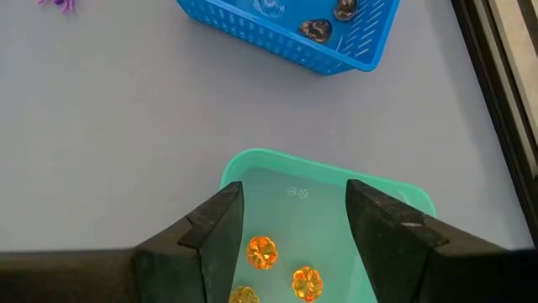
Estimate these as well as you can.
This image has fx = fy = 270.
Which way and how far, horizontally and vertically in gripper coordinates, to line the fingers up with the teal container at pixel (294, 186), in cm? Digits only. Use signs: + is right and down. (1.0, 4.4)
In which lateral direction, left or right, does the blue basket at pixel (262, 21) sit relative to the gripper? left
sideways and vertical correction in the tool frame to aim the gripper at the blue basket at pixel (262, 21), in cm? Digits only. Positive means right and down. (-1.4, -7.2)
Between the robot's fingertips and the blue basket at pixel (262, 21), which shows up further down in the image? the robot's fingertips
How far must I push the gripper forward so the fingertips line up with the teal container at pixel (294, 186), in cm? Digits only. 9.5
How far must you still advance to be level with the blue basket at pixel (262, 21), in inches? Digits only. 3.3
